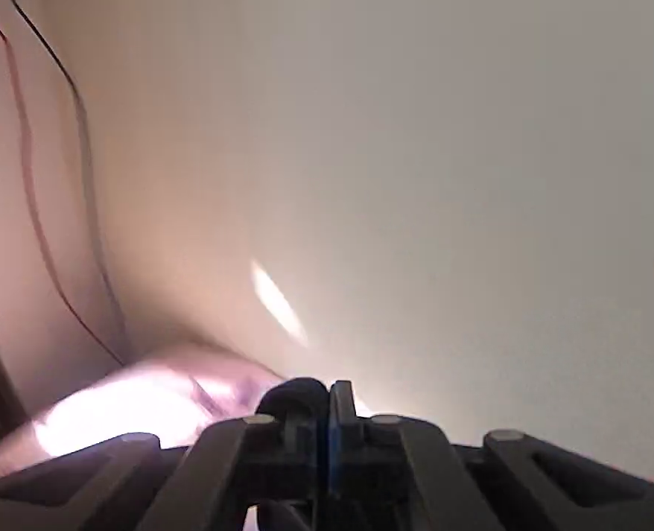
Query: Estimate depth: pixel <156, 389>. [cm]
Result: 41.7 centimetres.
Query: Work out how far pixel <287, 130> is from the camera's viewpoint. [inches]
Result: 15.1 inches.
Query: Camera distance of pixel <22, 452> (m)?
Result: 0.353 metres.
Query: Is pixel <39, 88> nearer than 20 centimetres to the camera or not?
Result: No.
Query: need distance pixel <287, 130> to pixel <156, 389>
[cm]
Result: 22.2 centimetres.
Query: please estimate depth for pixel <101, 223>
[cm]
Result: 58.1 centimetres.
